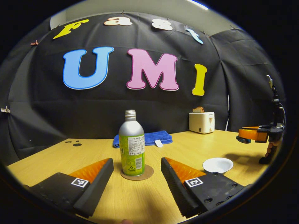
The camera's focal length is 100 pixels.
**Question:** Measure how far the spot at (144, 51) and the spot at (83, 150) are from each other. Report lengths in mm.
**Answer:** Approximately 759 millimeters.

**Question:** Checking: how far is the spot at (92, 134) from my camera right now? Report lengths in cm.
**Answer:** That's 55.1 centimeters.

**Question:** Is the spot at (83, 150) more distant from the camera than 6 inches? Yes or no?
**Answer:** Yes

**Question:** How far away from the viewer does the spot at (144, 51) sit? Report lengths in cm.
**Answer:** Approximately 54.9 centimeters.

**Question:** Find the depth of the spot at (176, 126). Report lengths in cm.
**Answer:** 74.5 centimeters, roughly.

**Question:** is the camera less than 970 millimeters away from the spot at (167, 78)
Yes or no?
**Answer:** Yes

